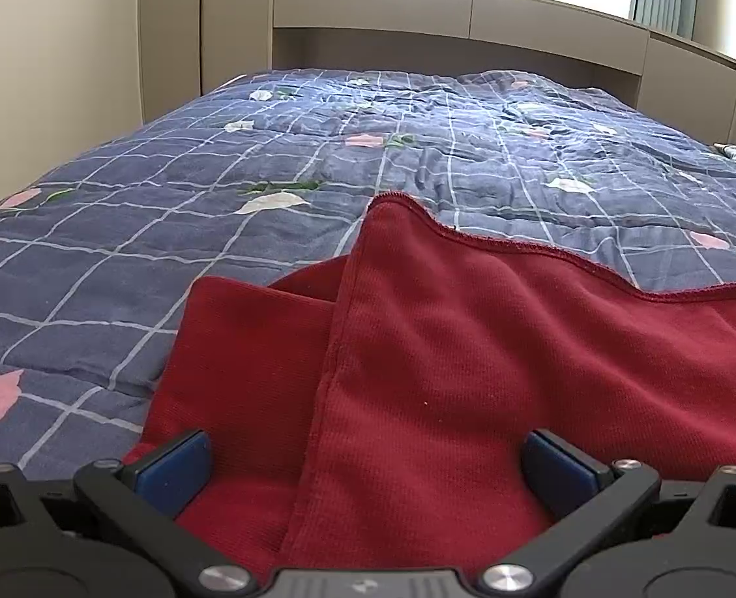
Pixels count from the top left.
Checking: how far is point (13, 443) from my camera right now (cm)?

about 13.8 cm

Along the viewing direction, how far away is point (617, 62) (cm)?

about 147.0 cm

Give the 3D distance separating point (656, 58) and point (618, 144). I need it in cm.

about 133.2 cm

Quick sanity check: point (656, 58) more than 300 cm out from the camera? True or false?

false

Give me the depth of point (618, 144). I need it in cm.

about 58.2 cm

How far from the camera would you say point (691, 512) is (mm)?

about 68 mm

